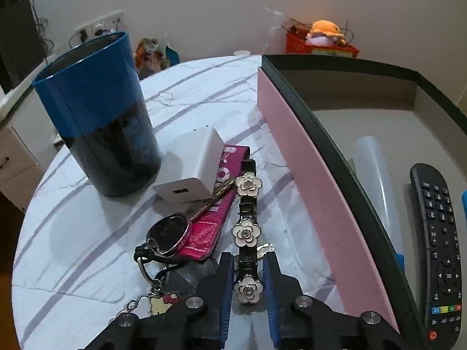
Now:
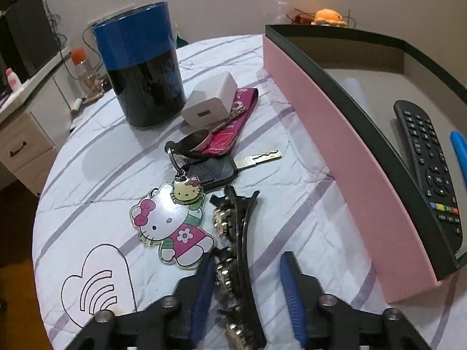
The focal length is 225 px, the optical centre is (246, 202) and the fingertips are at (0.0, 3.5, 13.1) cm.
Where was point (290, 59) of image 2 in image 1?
[287, 105]
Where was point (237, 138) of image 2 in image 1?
[222, 229]
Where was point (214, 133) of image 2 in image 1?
[194, 221]
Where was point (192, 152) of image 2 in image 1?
[166, 256]
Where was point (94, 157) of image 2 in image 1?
[62, 230]
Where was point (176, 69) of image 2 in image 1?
[145, 127]
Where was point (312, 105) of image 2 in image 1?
[312, 177]
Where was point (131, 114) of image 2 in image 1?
[96, 181]
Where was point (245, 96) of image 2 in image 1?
[233, 160]
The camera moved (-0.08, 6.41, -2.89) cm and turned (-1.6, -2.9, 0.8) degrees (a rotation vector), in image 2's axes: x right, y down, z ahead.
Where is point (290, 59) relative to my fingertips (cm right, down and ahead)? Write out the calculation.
Match in image 1: (287, 105)
Lens distortion: too large to triangulate
Depth ≈ 17.0 cm
Right of the camera ≈ 4.0 cm
Down from the camera ≈ -12.9 cm
From the fingertips = (right, down, depth) - fingertips = (4.0, -12.9, 17.0) - (0.0, 3.5, 13.1) = (4.0, -16.4, 3.9) cm
Would closing now pinch that exact spot? no
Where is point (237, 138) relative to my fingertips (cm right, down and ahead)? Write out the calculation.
Match in image 1: (222, 229)
Lens distortion: small
With the camera's turn undone = (222, 229) rotated by (1.6, 2.9, -0.8) degrees = (234, 223)
Disparity in y = 223 - 138 = 85 px
Pixels from centre = 223 - 202 = 21 px
Depth = (focal length · move down - pixels from centre · move ahead) / disparity = (225 · 6.41 - 21 · (-2.89)) / 85 = (1442.25 - (-60.69)) / 85 = 1502.94 / 85 = 17.7 cm
Right of the camera = (x - centre x) · depth / focal length = (237 - 246) · 17.7 / 225 = -0.7 cm
Down from the camera = (y - centre y) · depth / focal length = (138 - 202) · 17.7 / 225 = -5.0 cm
From the fingertips = (right, down, depth) - fingertips = (-0.7, -5.0, 17.7) - (0.0, 3.5, 13.1) = (-0.7, -8.5, 4.6) cm
Would closing now pinch that exact spot? no
